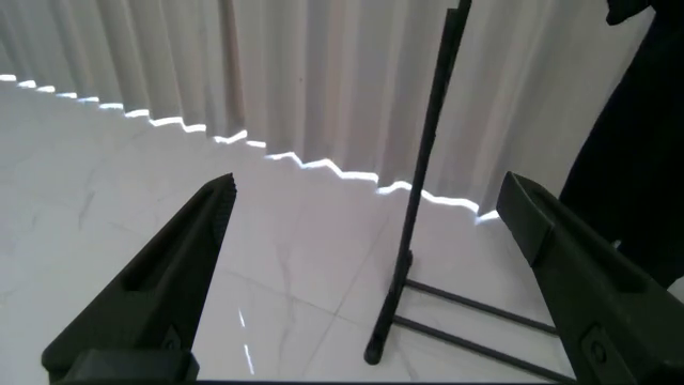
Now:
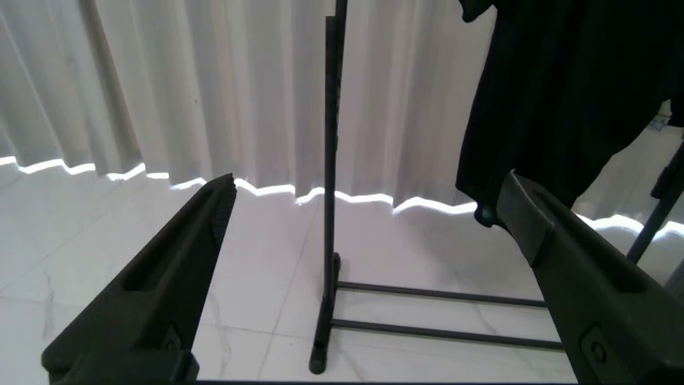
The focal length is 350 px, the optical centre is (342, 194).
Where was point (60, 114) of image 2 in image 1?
[186, 78]
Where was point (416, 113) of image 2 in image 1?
[524, 120]
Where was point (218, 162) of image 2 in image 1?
[311, 140]
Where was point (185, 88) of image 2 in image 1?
[293, 66]
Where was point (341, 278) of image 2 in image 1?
[410, 276]
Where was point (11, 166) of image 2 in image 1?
[144, 118]
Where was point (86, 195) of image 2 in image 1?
[195, 152]
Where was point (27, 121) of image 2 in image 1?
[160, 81]
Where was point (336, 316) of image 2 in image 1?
[398, 312]
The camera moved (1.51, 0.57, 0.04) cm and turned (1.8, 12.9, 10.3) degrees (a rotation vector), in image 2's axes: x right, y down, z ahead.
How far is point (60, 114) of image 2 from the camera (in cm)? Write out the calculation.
Match in image 1: (186, 78)
Lens distortion: small
With the camera's turn undone = (186, 78) rotated by (-1.8, -12.9, -10.3) degrees = (60, 115)
Shift in y = 115 - 114 = 1 px, too small to triangulate
Estimated depth: about 146.7 cm
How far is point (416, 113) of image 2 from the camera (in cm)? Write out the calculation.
Match in image 1: (524, 120)
Lens distortion: small
With the camera's turn undone = (524, 120) rotated by (-1.8, -12.9, -10.3) degrees = (419, 115)
Shift in x = 419 - 416 = 3 px, too small to triangulate
Estimated depth: about 132.7 cm
